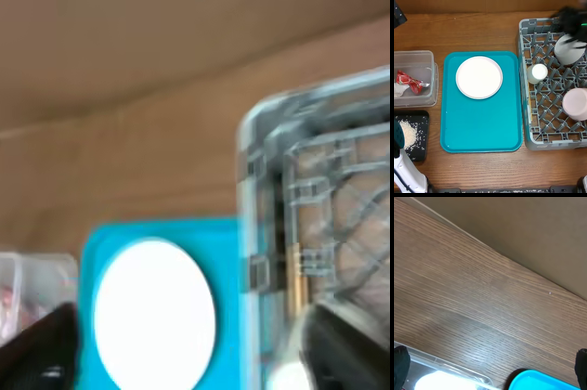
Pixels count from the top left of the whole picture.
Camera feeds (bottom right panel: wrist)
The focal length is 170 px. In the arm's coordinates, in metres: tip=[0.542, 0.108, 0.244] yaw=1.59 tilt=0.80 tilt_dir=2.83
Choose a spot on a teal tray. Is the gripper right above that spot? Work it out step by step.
Teal tray: at (536, 381)
Where the gripper would land: (448, 348)
Error right in the image: about 0.179 m
Error up in the image: about -0.063 m
Image right, in the arm's axes = (cos(yaw), sin(yaw)) = (cos(1.59), sin(1.59)) = (-0.019, 1.000)
Image up, in the arm's axes = (-sin(yaw), cos(yaw)) = (-1.000, -0.019)
Move = error right * image right + error up * image up = 0.179 * (-0.019, 1.000) + (-0.063) * (-1.000, -0.019) = (0.060, 0.180) m
Target = tip + move = (0.542, 0.108) + (0.060, 0.180) = (0.602, 0.288) m
Length of the move = sqrt(0.060^2 + 0.180^2) = 0.190 m
Lined up (within 0.02 m)? 0.190 >= 0.02, so no
